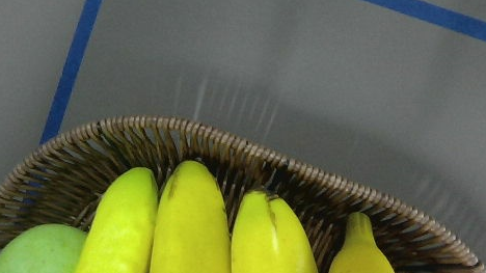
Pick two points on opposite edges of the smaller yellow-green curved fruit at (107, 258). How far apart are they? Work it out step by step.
True size ≈ 3.4 cm
Edges: (81, 253), (148, 268)
Size in pixels = √((148 - 81)² + (268 - 253)²) = 69 px
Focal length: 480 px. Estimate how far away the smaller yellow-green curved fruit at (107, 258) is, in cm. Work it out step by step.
Distance = focal length × true size / size in pixels = 480 × 3.4 / 69 = 23.7 cm
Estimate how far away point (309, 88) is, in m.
0.283
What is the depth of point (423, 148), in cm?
27.7
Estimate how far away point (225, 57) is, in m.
0.289
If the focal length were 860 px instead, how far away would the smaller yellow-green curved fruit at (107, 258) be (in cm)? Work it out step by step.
Distance = focal length × true size / size in pixels = 860 × 3.4 / 69 = 42.4 cm
